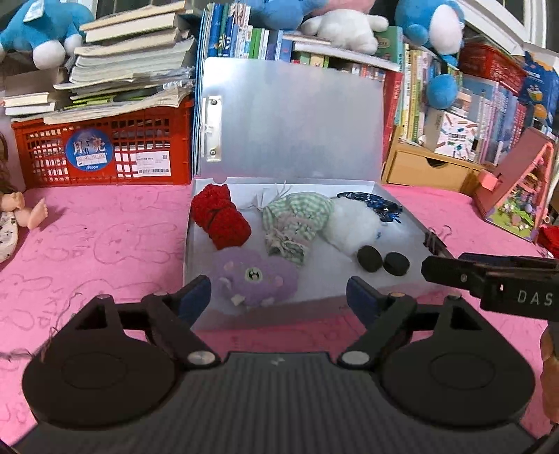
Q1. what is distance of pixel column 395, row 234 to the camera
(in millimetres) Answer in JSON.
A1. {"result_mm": 349}

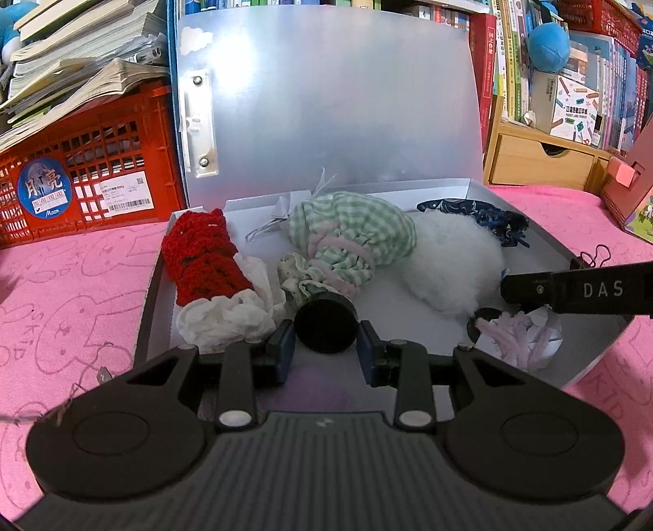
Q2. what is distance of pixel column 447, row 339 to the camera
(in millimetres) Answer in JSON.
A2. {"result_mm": 169}

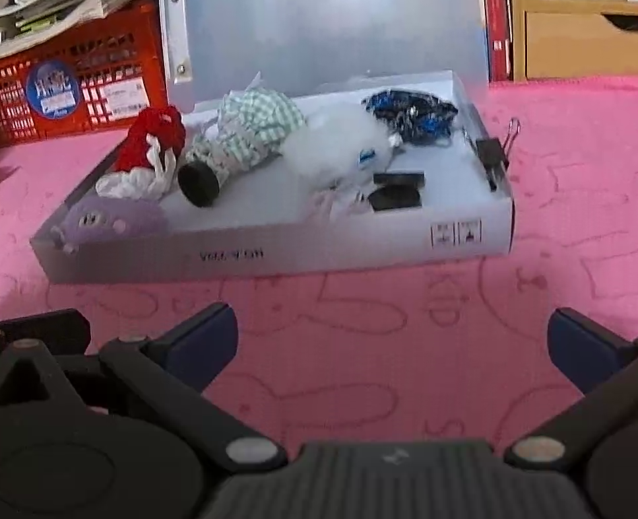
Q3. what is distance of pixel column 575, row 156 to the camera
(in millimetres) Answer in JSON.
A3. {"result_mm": 317}

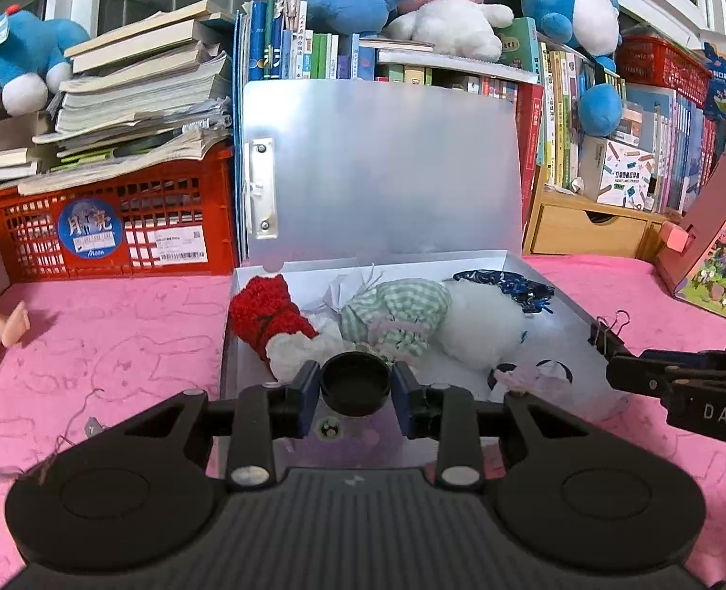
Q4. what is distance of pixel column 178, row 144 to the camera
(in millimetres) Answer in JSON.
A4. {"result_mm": 233}

